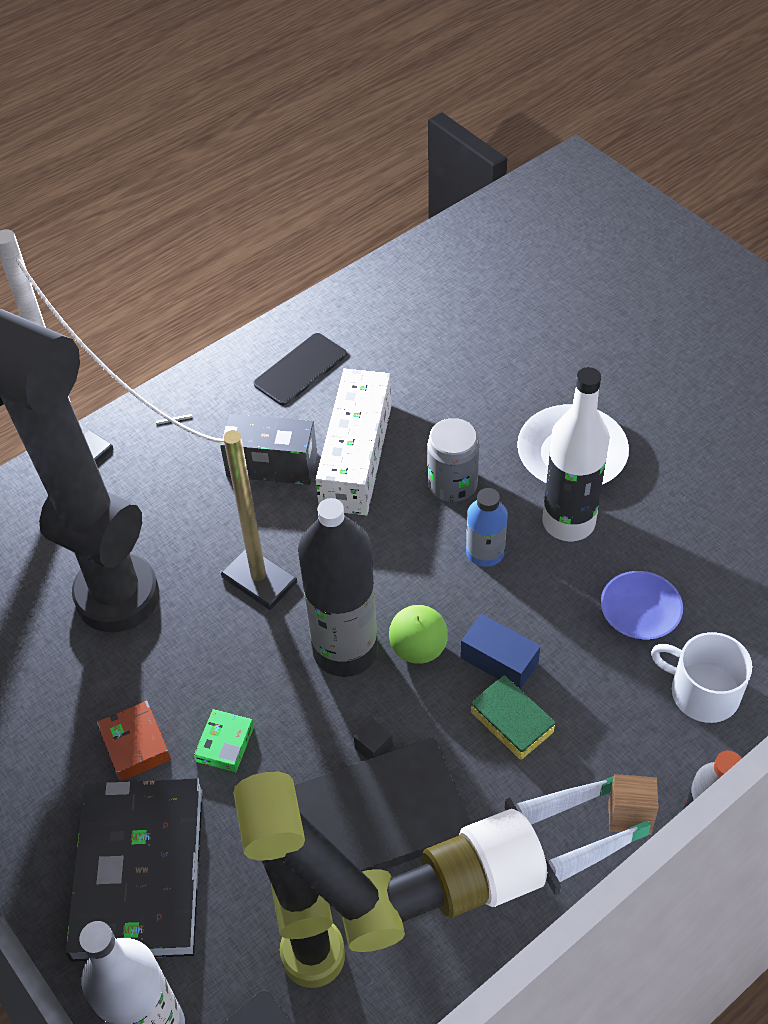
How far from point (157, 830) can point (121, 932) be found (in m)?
0.126

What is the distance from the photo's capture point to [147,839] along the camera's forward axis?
61.45 inches

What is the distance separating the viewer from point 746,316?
2097 millimetres

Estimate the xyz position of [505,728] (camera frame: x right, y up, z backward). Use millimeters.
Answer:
(153, -272, -1639)

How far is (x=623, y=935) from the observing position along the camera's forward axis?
3.336 feet

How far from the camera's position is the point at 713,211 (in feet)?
10.399

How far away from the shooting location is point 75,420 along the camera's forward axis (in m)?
1.492

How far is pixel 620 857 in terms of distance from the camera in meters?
1.562

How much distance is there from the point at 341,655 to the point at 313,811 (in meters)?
0.204

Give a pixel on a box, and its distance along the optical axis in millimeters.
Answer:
(275, 448), 1864 millimeters

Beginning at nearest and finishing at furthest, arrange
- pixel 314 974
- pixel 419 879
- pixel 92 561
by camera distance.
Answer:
1. pixel 419 879
2. pixel 314 974
3. pixel 92 561

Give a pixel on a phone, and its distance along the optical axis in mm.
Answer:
[300,368], 2047 mm

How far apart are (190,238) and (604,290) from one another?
135.5cm

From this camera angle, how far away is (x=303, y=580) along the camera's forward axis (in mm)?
1587

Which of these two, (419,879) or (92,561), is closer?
(419,879)

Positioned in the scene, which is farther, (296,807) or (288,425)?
(288,425)

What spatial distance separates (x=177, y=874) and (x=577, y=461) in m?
0.718

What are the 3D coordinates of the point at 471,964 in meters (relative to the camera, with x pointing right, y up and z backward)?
(0.100, -0.517, -1.491)

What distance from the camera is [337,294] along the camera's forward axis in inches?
84.87
